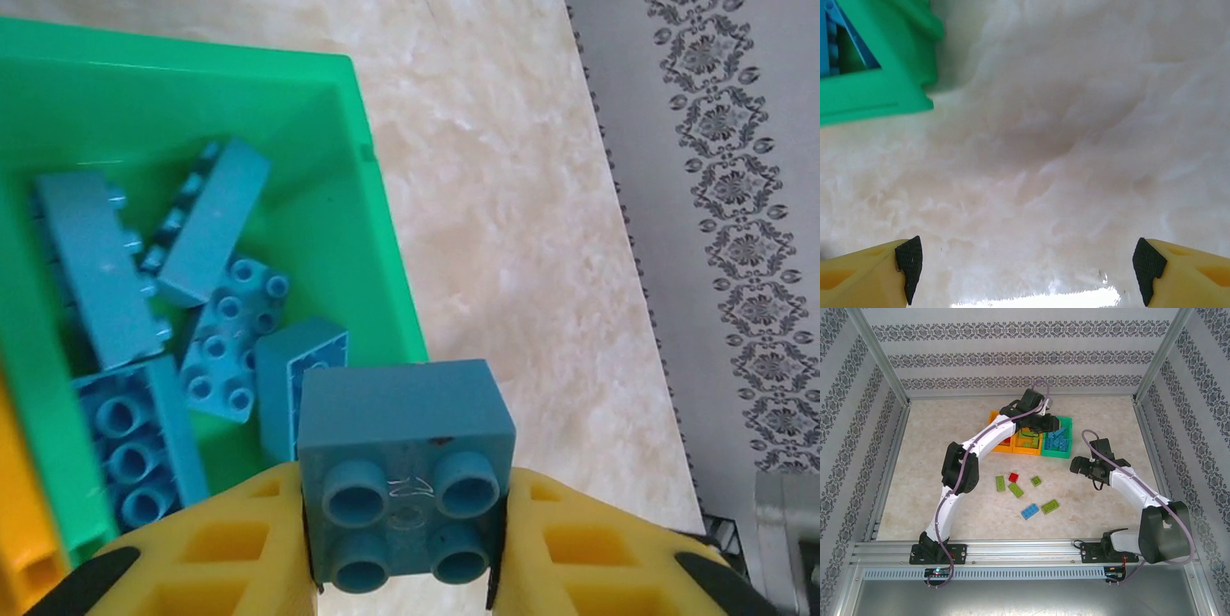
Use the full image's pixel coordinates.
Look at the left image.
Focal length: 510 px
I'm curious how wide the blue two-by-two lego @ [403, 424] is.

About 3.3 cm.

Depth comparison between the green container @ [384, 257] and the desk @ [514, 194]: which is farther?

The more distant is the desk.

In three-dimensional space, how far apart are the blue two-by-two lego @ [403, 424] and the green container @ [384, 257]?

I get 11.1 cm.

